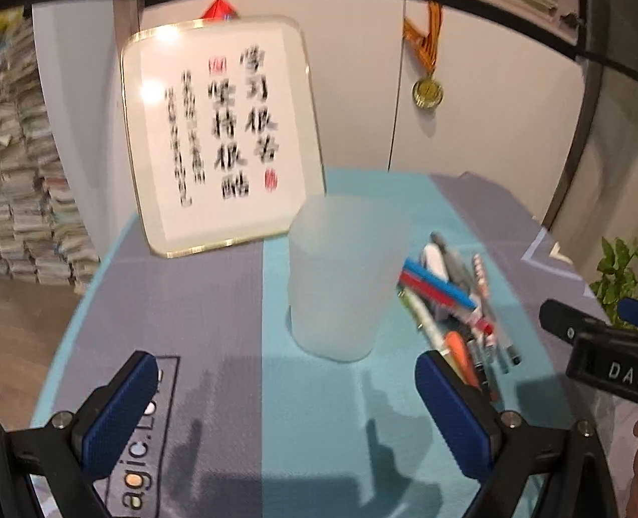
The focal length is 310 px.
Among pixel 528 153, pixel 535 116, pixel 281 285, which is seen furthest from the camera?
pixel 528 153

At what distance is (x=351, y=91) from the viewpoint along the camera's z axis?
546 millimetres

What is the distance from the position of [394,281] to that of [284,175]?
0.180 meters

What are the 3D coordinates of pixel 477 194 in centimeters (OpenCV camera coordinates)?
(25.2, -10.2, 43.3)

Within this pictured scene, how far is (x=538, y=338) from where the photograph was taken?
230 mm

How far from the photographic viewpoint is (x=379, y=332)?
0.237 meters

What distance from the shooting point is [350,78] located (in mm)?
529

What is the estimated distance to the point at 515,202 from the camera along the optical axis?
432 millimetres

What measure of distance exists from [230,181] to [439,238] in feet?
0.758

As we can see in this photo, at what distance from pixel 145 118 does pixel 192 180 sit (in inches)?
3.21

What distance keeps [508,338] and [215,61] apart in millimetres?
369

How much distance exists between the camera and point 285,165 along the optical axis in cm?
30.2

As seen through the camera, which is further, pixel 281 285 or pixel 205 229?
pixel 205 229

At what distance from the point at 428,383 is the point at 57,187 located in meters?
1.012

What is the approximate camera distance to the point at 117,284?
250 mm

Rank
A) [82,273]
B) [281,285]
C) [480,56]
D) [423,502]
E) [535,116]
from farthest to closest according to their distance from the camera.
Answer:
[82,273] > [535,116] > [480,56] > [281,285] > [423,502]

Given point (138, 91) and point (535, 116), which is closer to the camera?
point (138, 91)

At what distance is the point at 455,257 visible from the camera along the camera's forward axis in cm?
30.2

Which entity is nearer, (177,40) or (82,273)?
(177,40)

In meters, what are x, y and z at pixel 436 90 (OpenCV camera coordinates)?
(0.243, -0.338, 0.521)

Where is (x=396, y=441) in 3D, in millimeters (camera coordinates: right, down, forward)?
(52, 116, 168)

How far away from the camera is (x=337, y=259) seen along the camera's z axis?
0.153m

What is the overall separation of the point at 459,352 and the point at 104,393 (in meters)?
0.227
